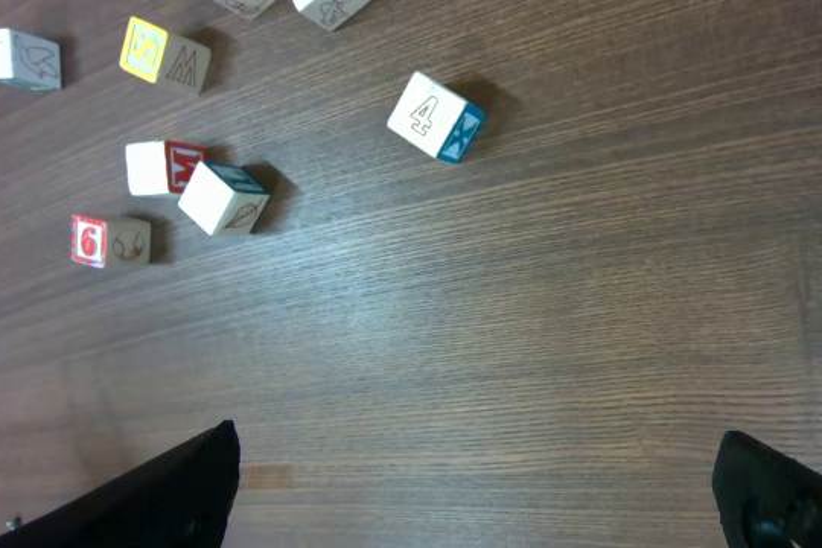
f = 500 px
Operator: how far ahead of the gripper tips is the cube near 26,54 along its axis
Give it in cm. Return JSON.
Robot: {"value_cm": 27.2}
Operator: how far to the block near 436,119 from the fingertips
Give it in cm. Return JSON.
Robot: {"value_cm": 17.1}
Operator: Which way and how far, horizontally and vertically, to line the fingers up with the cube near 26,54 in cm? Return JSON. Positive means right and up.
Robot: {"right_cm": -29.2, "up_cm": 6.8}
